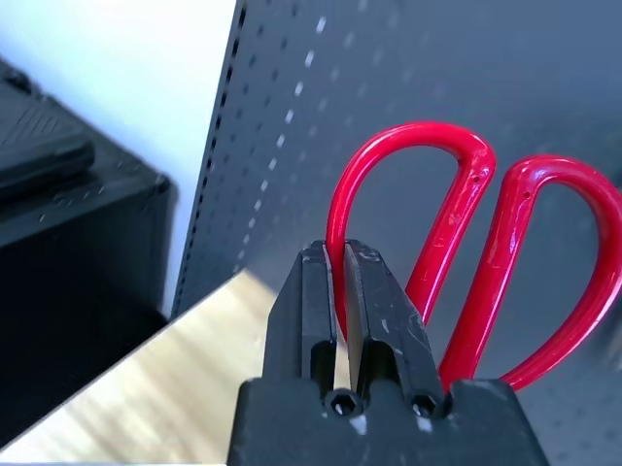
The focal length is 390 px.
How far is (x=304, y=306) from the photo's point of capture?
0.296ft

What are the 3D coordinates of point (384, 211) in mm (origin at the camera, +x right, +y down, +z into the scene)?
(59, -18, 306)

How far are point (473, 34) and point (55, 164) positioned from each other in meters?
0.55

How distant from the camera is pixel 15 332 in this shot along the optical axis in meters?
0.56

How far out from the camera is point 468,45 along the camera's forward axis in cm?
23.3

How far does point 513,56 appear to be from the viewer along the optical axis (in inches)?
8.79

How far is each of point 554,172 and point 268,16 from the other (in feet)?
0.86

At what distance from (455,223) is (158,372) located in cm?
28.6

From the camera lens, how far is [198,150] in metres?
0.59

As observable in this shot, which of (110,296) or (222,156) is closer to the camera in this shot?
(222,156)

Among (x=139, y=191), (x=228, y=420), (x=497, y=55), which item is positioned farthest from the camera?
(x=139, y=191)

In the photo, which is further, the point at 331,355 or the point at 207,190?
the point at 207,190

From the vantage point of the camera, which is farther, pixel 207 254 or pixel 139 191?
pixel 139 191

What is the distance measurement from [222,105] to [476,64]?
0.22 meters

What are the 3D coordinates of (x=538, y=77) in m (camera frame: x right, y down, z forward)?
(0.133, -0.091, 0.221)

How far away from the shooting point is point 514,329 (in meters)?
0.29

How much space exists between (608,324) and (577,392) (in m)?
0.07

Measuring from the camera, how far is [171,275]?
0.80m

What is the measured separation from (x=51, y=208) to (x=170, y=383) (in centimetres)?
36.3

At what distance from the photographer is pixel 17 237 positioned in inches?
18.79

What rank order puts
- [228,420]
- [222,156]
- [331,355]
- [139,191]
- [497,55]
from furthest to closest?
[139,191] > [222,156] > [228,420] > [497,55] > [331,355]

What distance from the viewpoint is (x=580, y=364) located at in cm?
27.3

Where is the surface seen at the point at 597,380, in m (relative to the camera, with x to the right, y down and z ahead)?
(0.205, 0.104, 0.271)
